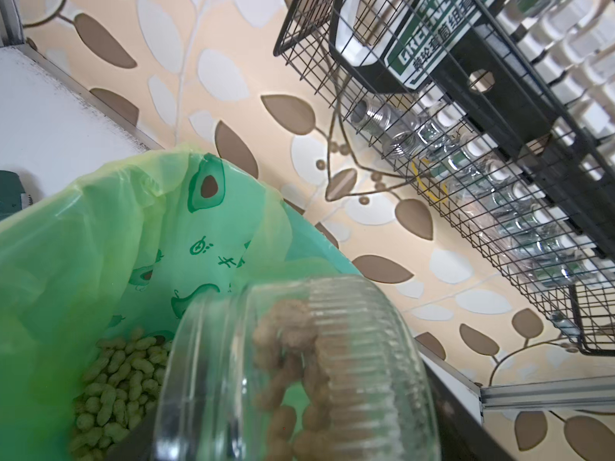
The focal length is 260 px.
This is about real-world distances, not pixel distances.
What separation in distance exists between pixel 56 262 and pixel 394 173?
37.0 centimetres

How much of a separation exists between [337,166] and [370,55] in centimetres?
21.7

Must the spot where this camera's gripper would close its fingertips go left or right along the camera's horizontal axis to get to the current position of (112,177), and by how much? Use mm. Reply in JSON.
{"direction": "left", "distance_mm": 111}

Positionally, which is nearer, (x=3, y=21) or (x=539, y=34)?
(x=539, y=34)

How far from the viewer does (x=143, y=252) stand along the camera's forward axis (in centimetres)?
22.1

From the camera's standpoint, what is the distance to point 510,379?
0.590 m

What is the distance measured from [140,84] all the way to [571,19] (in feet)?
1.703

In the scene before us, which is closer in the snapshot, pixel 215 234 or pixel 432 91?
pixel 432 91

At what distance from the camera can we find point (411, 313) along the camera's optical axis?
56.4 centimetres

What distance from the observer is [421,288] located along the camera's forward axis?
0.514 metres

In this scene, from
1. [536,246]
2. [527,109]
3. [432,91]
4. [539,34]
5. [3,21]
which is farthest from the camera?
[3,21]

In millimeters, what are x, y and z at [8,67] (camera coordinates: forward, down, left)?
(410, -248, 489)

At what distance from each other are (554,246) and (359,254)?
1.028 feet

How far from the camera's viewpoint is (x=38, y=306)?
0.137 m

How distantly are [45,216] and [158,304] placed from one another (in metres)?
0.201

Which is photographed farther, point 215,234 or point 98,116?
point 98,116

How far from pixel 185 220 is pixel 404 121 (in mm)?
191

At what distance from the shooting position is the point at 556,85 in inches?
5.27

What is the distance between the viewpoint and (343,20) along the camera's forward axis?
0.579 feet

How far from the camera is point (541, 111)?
0.143 m

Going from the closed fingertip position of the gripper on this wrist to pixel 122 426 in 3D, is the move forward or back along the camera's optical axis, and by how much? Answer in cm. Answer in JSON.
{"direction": "back", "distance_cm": 3.2}

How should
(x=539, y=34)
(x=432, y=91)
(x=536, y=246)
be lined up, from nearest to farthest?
1. (x=539, y=34)
2. (x=432, y=91)
3. (x=536, y=246)

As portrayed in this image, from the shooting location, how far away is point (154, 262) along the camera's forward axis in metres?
0.244

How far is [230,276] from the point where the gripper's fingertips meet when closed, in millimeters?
177

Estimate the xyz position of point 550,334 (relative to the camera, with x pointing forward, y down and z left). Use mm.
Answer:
(495, 183, -457)

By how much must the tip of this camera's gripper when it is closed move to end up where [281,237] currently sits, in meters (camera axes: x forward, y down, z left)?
(0.114, -0.044, 0.021)

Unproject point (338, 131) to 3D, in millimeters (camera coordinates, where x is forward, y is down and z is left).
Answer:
(369, -133, -44)
